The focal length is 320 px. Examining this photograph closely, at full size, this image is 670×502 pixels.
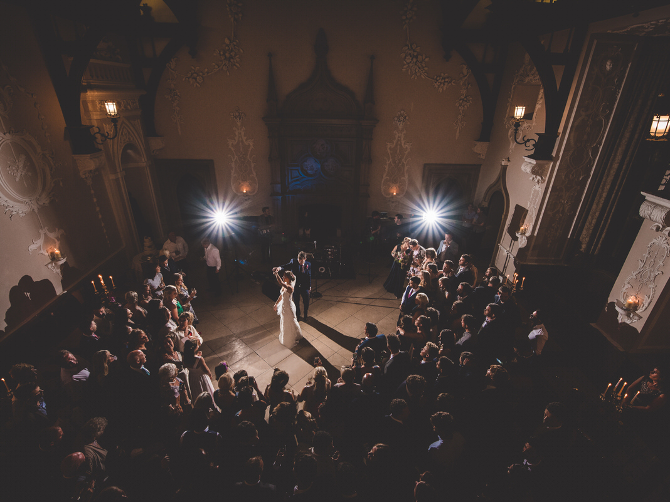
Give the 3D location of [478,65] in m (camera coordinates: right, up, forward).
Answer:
(3.67, 4.74, 8.33)

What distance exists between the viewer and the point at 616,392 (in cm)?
444

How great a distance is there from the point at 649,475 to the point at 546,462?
1.78 meters

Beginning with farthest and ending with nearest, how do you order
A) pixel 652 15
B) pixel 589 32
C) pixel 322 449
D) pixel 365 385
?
pixel 589 32
pixel 652 15
pixel 365 385
pixel 322 449

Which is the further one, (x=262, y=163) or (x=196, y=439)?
(x=262, y=163)

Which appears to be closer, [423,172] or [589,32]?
[589,32]

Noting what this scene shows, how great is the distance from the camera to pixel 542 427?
138 inches

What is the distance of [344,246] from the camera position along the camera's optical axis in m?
9.88

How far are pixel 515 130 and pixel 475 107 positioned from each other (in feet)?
9.78

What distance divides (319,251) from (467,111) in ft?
18.4

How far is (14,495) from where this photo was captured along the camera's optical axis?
10.4ft

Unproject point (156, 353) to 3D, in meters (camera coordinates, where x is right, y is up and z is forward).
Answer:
(-2.60, -1.48, 4.68)

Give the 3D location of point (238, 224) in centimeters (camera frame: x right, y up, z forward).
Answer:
(-293, 80, 982)

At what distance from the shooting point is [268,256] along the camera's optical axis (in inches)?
356

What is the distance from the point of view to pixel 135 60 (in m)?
7.71

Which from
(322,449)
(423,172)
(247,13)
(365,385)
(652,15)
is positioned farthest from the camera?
(423,172)

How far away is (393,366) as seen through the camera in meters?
3.92

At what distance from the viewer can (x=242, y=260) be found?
888 centimetres

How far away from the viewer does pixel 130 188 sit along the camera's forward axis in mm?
8760

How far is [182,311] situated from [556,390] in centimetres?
614

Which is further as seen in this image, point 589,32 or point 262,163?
point 262,163

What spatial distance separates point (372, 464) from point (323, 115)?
8233 millimetres

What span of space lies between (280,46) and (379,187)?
4567 millimetres
